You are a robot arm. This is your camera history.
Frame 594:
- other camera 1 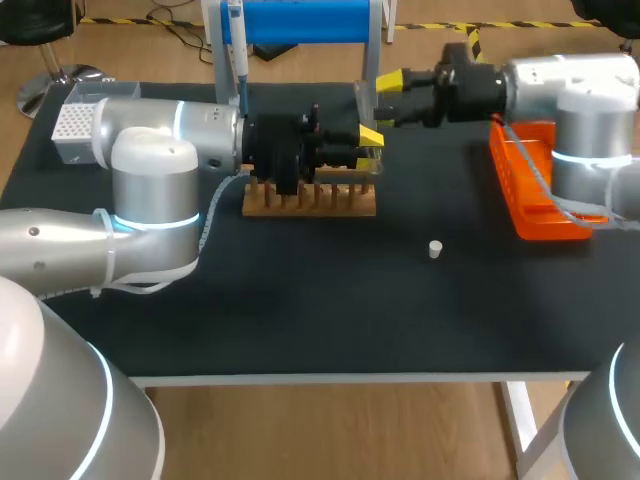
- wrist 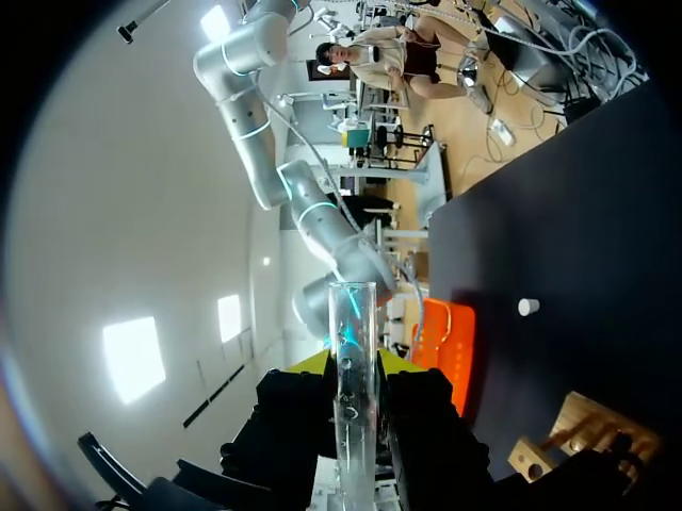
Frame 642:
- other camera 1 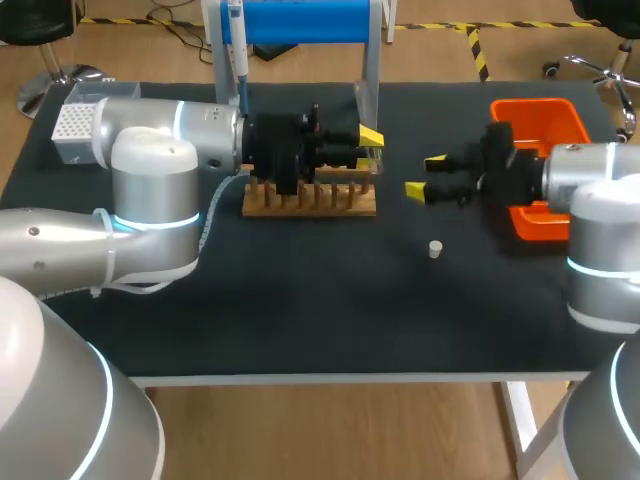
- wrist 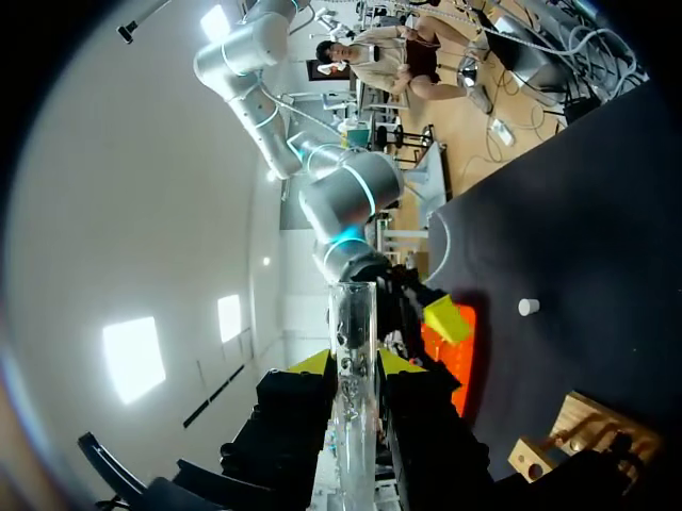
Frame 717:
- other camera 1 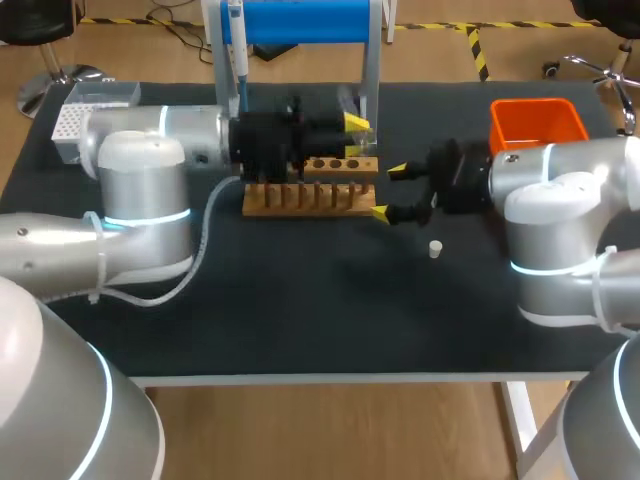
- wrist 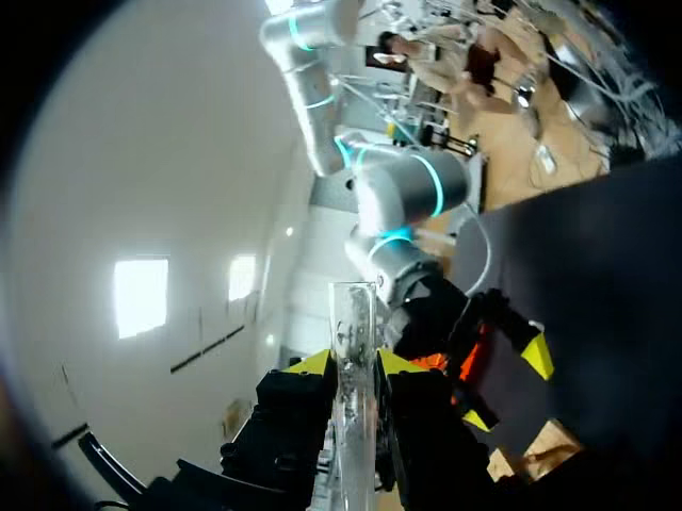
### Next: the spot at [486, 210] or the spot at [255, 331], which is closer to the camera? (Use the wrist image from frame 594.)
The spot at [486, 210]

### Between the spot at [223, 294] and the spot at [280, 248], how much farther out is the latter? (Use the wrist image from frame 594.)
2.55 m

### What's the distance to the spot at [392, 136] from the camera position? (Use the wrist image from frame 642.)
2.85 m

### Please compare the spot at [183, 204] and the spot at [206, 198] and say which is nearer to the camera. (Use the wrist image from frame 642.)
The spot at [183, 204]

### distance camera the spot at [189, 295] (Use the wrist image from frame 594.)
1.95 m

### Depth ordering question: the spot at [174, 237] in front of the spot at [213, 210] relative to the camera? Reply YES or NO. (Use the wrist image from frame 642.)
YES

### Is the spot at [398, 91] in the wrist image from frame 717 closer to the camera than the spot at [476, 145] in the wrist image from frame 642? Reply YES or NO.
NO

